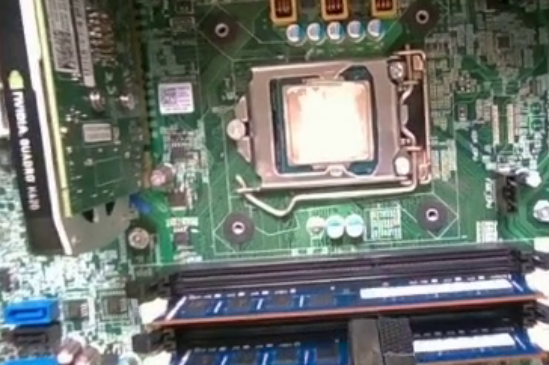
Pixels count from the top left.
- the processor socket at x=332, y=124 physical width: 2.0 in
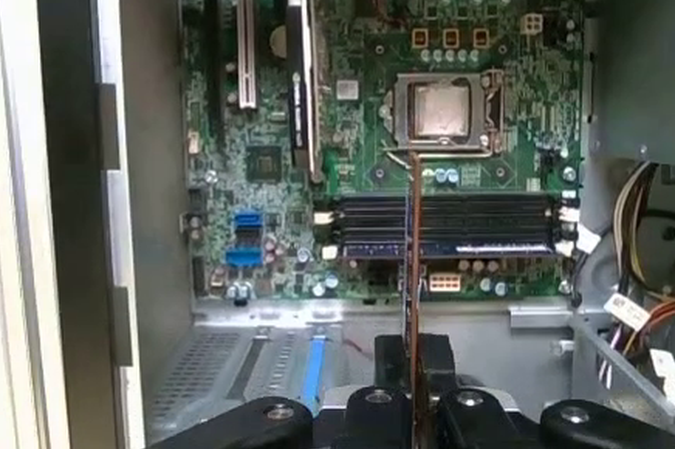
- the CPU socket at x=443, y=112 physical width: 1.8 in
